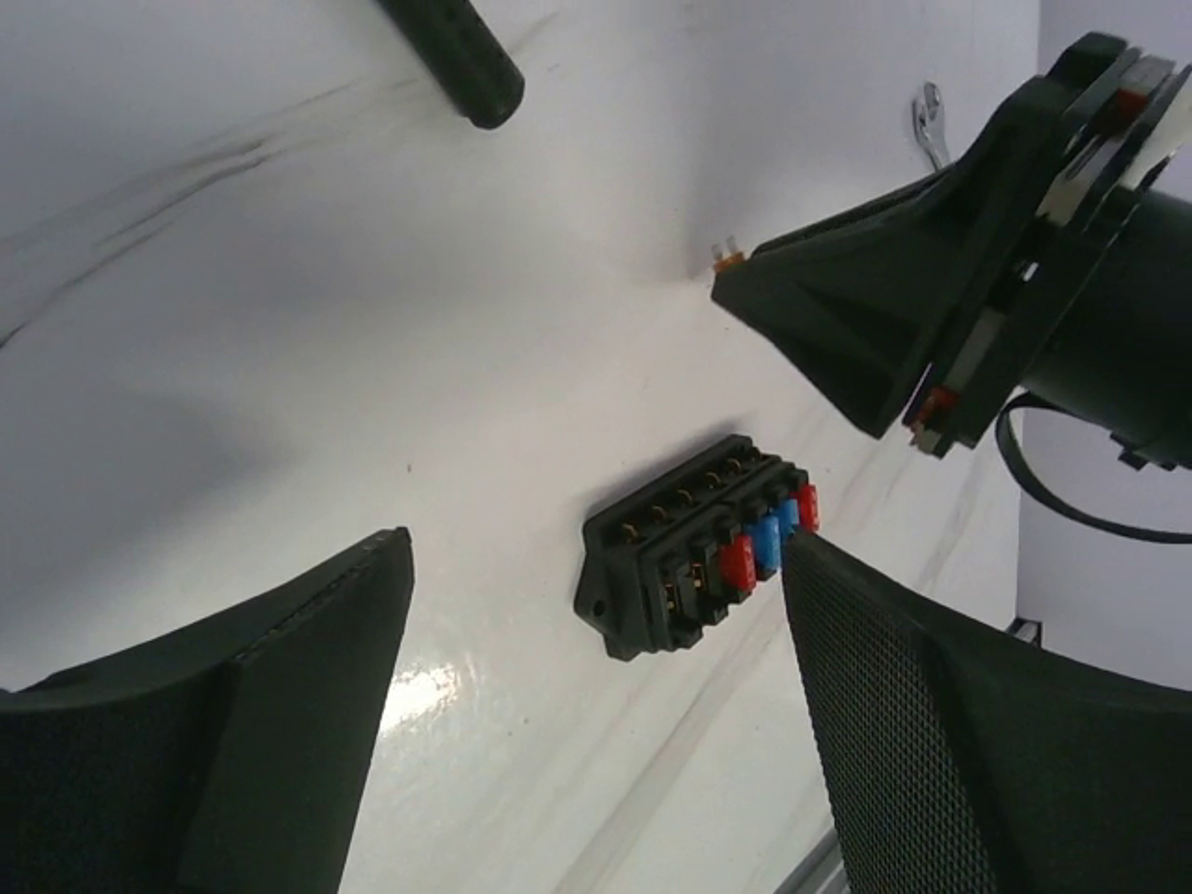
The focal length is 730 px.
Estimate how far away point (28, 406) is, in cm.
13.3
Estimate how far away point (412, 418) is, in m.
0.192
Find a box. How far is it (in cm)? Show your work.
Position in the image: (693, 552)
Edge pixels: (647, 485), (737, 602)
Size in the image = √((737 - 647)² + (602 - 485)²) = 148 px
Physical size ≈ 5.1 cm
Distance from the camera = focal length · physical size / size in the image = 730 · 5.1 / 148 = 25.2 cm
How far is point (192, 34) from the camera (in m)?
0.147
